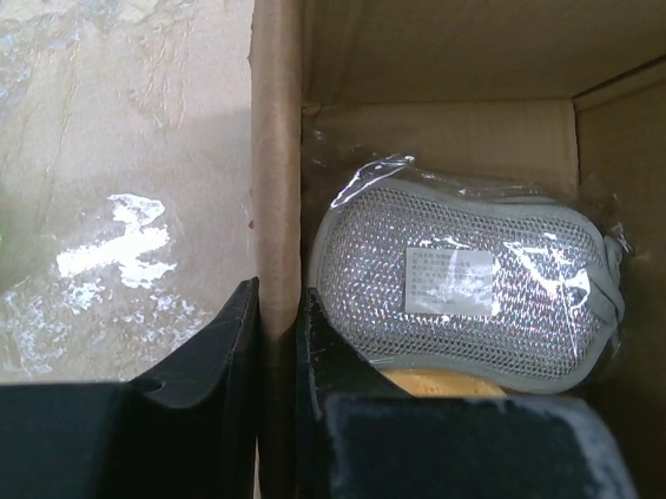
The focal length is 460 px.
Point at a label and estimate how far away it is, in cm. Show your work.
Location: (449, 281)
Endpoints: (406, 280), (492, 283)
Apparent size = √((492 − 406)² + (283 − 280)²) = 86 px
Physical size ≈ 4.0 cm
Distance = focal length × physical size ÷ apparent size = 460 × 4.0 ÷ 86 = 21.4 cm
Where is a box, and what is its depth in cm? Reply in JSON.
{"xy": [502, 53], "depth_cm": 19.9}
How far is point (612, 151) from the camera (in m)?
0.241
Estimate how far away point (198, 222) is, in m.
0.288
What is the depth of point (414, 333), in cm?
21.1
